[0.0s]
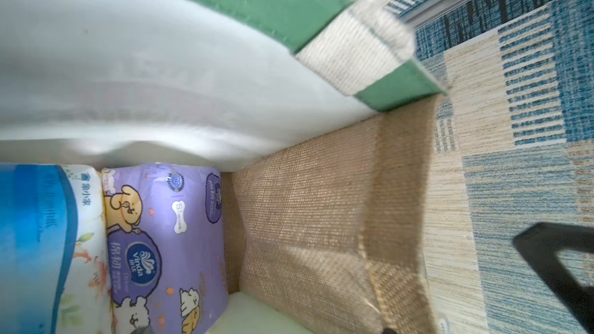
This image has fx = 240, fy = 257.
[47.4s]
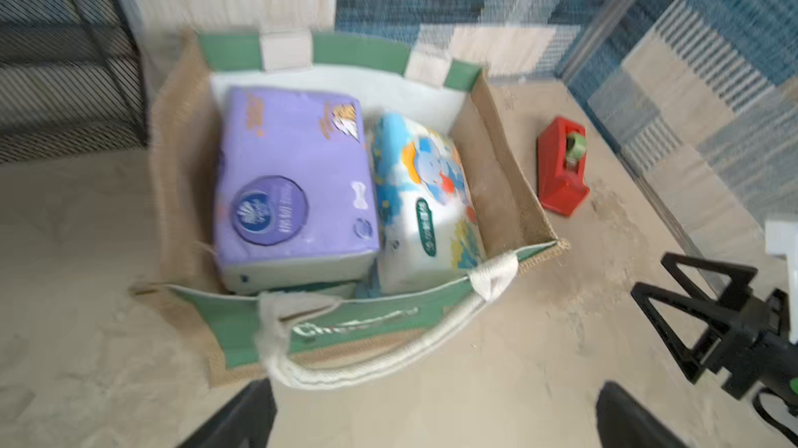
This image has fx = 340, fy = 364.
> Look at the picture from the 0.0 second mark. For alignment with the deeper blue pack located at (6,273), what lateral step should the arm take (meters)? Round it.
Left: 0.13 m.
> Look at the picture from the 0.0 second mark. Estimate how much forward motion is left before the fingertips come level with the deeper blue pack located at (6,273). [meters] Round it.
0.03 m.
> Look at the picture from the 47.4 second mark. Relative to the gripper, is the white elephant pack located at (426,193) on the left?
Yes.
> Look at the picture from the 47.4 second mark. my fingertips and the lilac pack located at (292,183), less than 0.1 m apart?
No.
